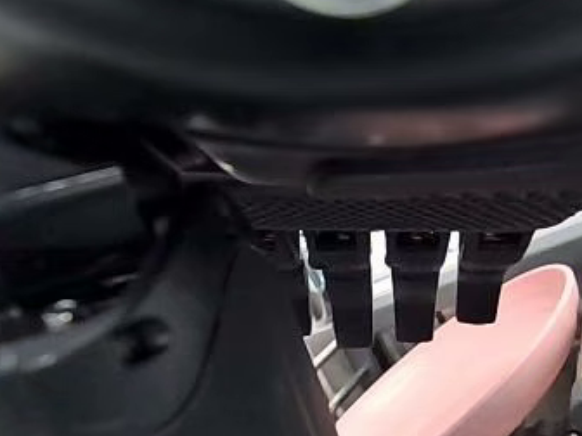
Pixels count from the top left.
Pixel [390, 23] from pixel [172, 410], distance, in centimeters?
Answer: Straight-line distance, pixel [390, 23] to pixel [172, 410]: 4.7 cm.
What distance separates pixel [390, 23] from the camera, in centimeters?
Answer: The camera sees pixel [390, 23] at a depth of 5.1 cm.
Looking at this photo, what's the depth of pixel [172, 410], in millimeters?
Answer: Relative to the camera, pixel [172, 410] sits at a depth of 59 mm.
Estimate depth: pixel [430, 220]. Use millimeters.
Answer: The distance from the camera to pixel [430, 220] is 81 mm.
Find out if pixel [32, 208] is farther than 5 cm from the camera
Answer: yes
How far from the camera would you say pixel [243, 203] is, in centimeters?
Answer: The range from the camera to pixel [243, 203] is 7.8 cm.
